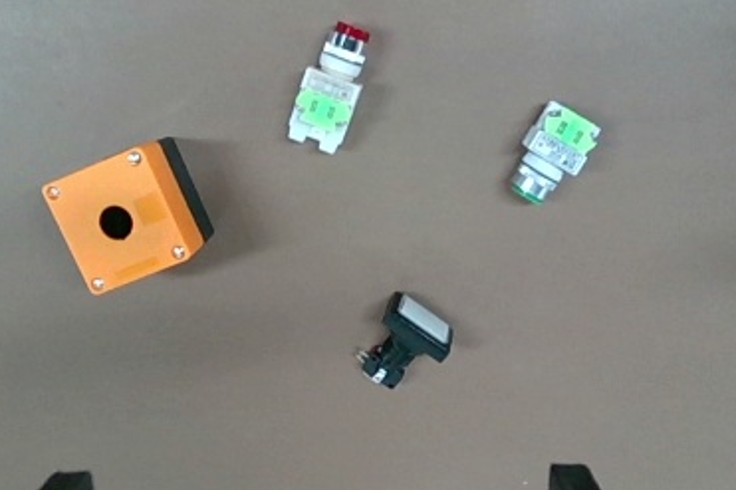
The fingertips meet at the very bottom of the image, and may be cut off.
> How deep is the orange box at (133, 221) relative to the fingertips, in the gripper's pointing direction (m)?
0.314 m along the approach axis.
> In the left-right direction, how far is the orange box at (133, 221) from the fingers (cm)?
About 14.0 cm left, I think.
